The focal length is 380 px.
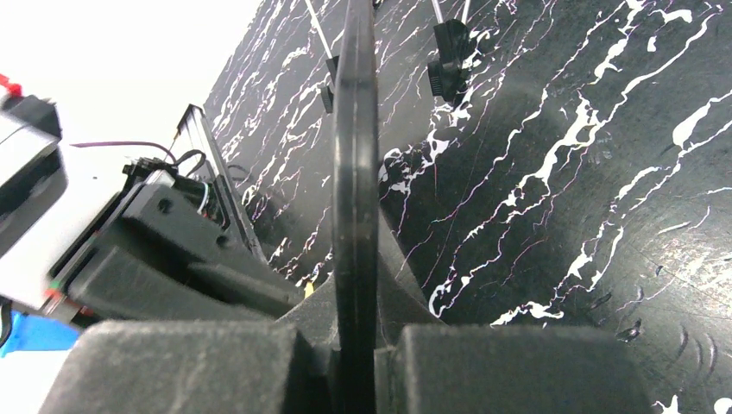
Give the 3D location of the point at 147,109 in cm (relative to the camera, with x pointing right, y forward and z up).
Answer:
(-46.6, 78.8, 21.6)

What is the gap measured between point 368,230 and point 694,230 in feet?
0.744

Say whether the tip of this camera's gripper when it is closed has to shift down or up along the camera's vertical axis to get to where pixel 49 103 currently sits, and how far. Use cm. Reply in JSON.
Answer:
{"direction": "up", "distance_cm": 5.8}

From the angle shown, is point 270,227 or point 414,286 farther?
point 270,227

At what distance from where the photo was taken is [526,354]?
33 mm

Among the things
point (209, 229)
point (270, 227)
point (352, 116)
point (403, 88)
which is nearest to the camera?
point (352, 116)

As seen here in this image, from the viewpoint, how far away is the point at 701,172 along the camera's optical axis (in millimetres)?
206

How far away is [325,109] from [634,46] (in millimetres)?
298

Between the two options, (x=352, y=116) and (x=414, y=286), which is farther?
(x=414, y=286)

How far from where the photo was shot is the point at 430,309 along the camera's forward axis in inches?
11.71

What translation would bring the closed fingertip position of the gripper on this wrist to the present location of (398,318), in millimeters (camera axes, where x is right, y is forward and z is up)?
(15, -67, -6)

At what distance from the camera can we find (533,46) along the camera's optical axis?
0.984 ft

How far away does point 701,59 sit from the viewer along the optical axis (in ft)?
0.725

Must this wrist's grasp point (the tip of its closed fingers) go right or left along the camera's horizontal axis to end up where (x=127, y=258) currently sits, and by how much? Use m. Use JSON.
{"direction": "left", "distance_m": 0.094}

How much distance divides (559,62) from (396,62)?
17.9 centimetres

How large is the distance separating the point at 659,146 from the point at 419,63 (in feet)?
0.762

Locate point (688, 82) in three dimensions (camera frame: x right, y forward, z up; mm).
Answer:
(193, 222, 77)

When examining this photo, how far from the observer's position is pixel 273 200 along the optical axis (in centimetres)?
50.2

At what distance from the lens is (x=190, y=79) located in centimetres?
78.8

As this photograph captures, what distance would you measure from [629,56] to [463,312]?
21.0cm

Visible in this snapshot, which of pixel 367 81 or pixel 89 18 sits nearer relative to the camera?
pixel 367 81

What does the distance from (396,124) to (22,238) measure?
12.03 inches

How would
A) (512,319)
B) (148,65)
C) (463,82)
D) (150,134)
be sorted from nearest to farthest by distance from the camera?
1. (512,319)
2. (463,82)
3. (148,65)
4. (150,134)

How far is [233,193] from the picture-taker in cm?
58.9

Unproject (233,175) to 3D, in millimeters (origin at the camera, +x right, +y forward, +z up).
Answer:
(-215, 605, 57)

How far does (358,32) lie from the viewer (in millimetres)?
72

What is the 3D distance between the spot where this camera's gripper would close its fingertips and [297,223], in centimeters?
31.1
